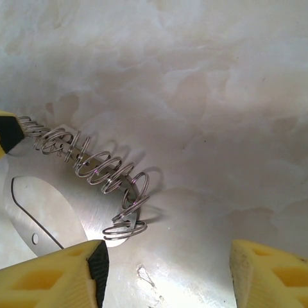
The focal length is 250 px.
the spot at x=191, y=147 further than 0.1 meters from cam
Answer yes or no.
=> Yes.
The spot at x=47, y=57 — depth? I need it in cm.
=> 21.3 centimeters.
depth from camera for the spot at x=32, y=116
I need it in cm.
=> 21.2 centimeters.
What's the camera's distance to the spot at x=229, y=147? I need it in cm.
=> 11.7 centimeters.
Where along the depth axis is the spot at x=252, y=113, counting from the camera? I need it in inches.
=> 4.5 inches.
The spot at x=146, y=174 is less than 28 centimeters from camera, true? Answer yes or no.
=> Yes.
